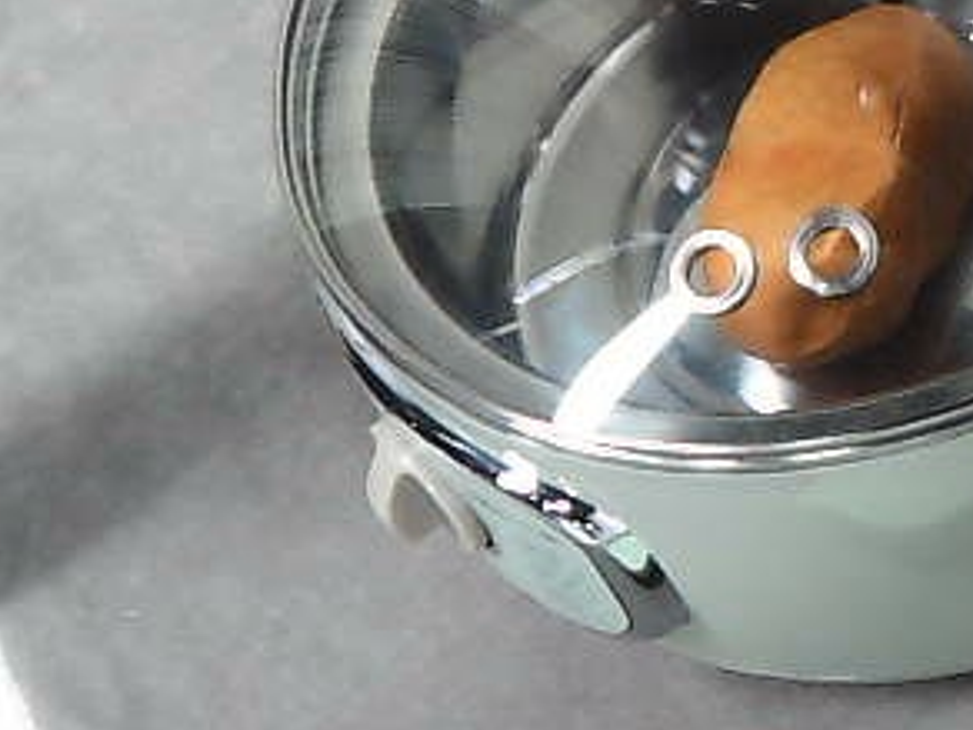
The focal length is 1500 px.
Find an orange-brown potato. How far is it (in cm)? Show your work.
Location: (868, 111)
Edge pixels: (776, 360), (912, 9)
Size in pixels = √((912 − 776)² + (360 − 9)²) = 376 px
True size ≈ 8.9 cm
Depth = focal length × true size / size in pixels = 1500 × 8.9 / 376 = 35.5 cm
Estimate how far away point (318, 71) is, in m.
0.356
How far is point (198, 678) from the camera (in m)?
0.450
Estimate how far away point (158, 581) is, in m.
0.470
